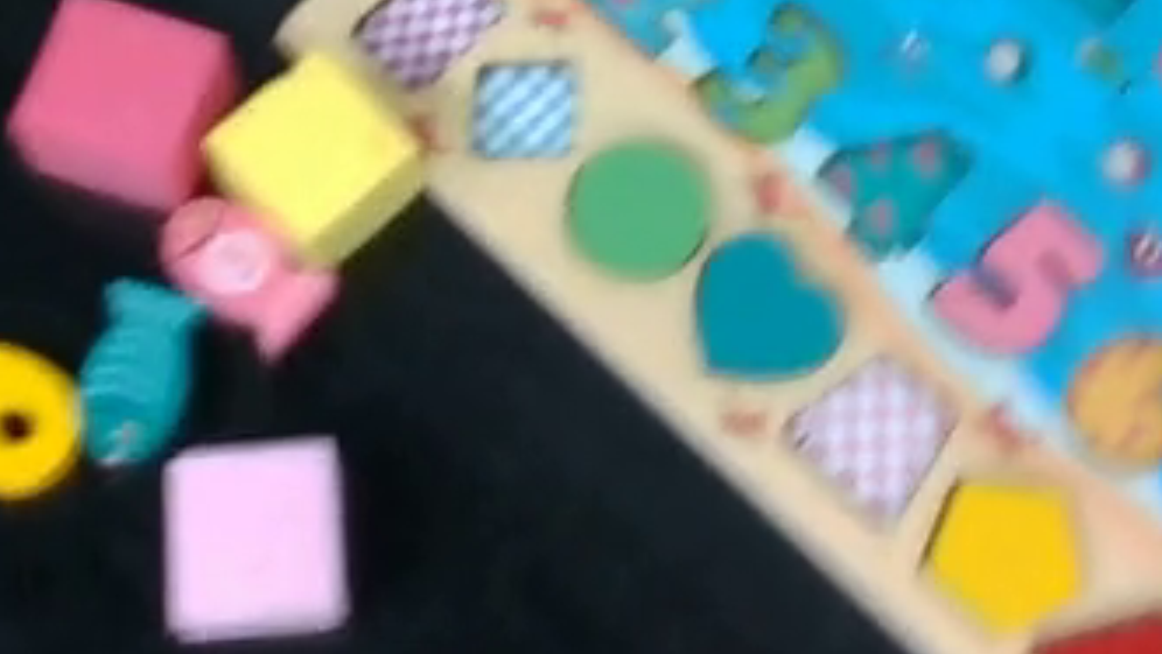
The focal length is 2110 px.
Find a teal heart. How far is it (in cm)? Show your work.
Position in the image: (768, 306)
Edge pixels: (698, 307), (838, 307)
Span in pixels = 838 - 698 = 140 px
True span ≈ 3.3 cm
Depth = focal length · true span / span in pixels = 2110 · 3.3 / 140 = 49.7 cm
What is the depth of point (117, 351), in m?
0.468
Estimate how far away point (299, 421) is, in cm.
47.7
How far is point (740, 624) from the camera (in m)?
0.473
